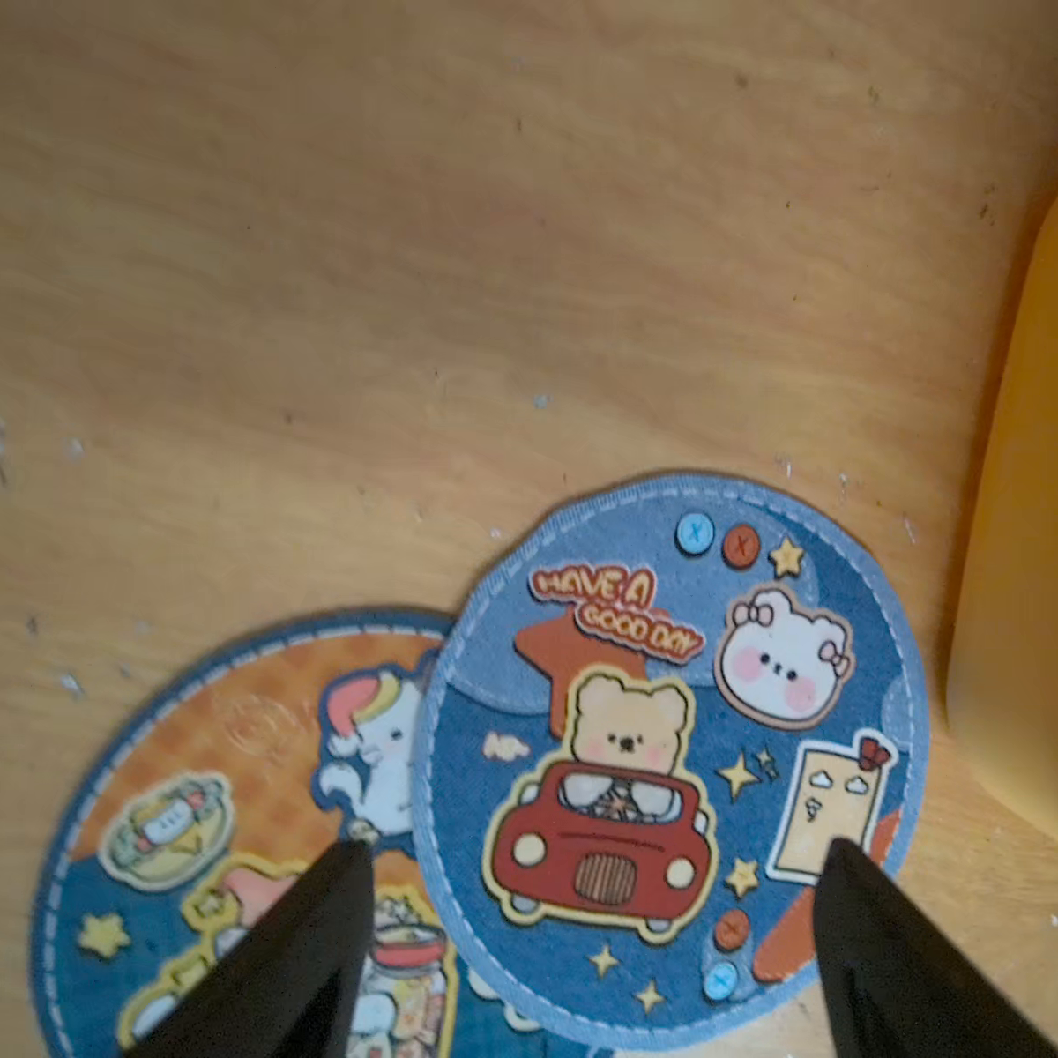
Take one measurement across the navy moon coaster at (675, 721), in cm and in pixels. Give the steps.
True size: about 18.6 cm
Edge pixels: (493, 988), (837, 527)
Apparent size = sqrt((837 - 493)^2 + (988 - 527)^2) = 575 px
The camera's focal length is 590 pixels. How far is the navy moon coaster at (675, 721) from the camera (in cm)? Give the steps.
Distance from the camera = focal length * true size / apparent size = 590 * 18.6 / 575 = 19.1 cm
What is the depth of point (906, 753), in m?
0.220
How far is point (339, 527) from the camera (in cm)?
18.0
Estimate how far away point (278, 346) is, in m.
0.175
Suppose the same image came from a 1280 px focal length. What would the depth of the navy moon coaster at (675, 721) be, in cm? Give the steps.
Distance from the camera = focal length * true size / apparent size = 1280 * 18.6 / 575 = 41.4 cm
